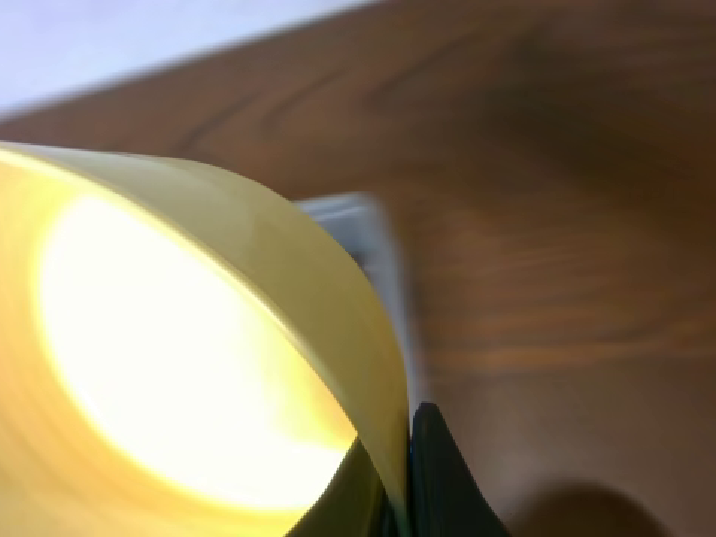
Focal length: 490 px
Query: Along the viewing direction, how far away is the point at (124, 99)? (in inches) Format: JSON
Result: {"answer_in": 20.7}
Query: Along the viewing direction, how far away is the point at (472, 373)? (in inches) Format: JSON
Result: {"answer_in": 13.6}
Query: Along the viewing direction, how far away is the point at (646, 487)? (in inches) Format: JSON
Result: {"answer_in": 11.5}
Query: Along the viewing direction, how far away is the point at (223, 82)? (in inches) Format: JSON
Result: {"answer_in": 19.0}
Query: Along the viewing direction, how far away is the point at (515, 176)? (in inches) Format: JSON
Result: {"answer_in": 14.2}
Query: Along the viewing direction, how far away is the point at (555, 370)? (in inches) Format: JSON
Result: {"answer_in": 12.8}
Query: Between the point at (472, 373) and the point at (214, 117), what's the distance? (in inches) Format: JSON
Result: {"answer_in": 13.4}
